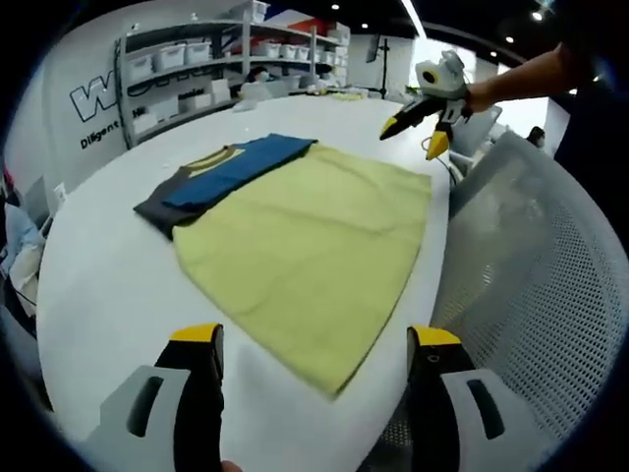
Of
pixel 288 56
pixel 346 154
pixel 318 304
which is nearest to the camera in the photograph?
pixel 318 304

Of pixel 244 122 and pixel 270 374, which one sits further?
pixel 244 122

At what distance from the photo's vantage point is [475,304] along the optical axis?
0.12 meters

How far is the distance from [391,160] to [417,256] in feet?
0.84

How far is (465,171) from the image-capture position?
812 millimetres

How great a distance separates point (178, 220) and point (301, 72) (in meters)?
4.25

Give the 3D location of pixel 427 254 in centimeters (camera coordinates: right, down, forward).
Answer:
(11.9, 2.1, 20.7)

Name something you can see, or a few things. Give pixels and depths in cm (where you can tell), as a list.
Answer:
- folded garment (221, 175): 31.3 cm
- pale yellow-green cloth template (311, 247): 20.8 cm
- plain white round desk (99, 296)

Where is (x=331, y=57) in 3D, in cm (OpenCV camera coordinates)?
(27.0, -361.0, 309.4)

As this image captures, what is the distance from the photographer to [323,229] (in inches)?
8.97

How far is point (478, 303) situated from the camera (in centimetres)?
12.2

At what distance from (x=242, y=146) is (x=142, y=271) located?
0.35 m

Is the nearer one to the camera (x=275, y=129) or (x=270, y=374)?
(x=270, y=374)

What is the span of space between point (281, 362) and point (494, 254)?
7.85 inches

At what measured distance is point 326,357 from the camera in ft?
0.43

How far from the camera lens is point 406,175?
339mm

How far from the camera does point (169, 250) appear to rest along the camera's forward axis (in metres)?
0.20

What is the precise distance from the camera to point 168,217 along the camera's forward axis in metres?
0.22
